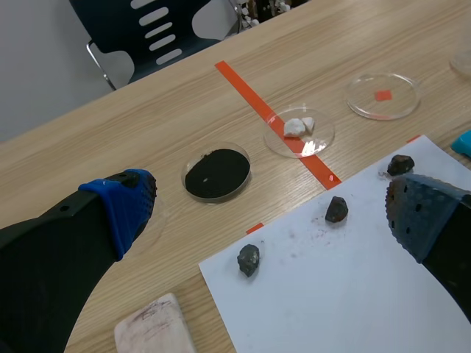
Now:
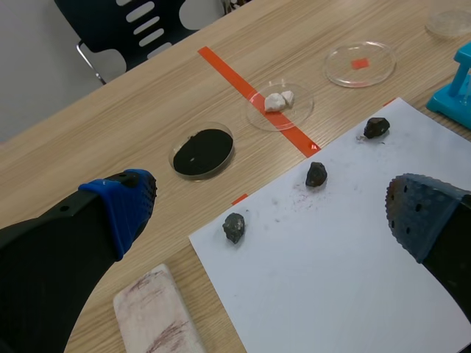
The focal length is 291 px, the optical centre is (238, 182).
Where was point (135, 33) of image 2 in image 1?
[146, 37]
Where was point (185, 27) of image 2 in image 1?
[196, 35]
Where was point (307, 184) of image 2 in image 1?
[328, 219]
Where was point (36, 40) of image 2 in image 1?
[45, 35]
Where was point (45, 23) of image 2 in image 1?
[57, 20]
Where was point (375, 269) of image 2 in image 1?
[398, 319]
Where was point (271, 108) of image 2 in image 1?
[291, 133]
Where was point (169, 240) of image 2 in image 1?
[177, 266]
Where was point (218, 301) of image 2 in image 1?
[229, 339]
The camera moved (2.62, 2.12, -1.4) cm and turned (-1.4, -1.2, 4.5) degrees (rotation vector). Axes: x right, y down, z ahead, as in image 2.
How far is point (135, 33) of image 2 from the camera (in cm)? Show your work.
In image 1: (146, 37)
Lens distortion: small
With the camera's turn undone = (146, 37) rotated by (1.4, 1.2, -4.5) degrees = (140, 37)
Shift in x = 140 − 135 = 5 px, too small to triangulate
Estimated depth ≈ 105.1 cm
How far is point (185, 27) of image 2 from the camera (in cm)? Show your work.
In image 1: (196, 35)
Lens distortion: small
With the camera's turn undone = (196, 35) rotated by (1.4, 1.2, -4.5) degrees = (190, 30)
Shift in x = 190 − 185 = 5 px, too small to triangulate
Estimated depth ≈ 117.2 cm
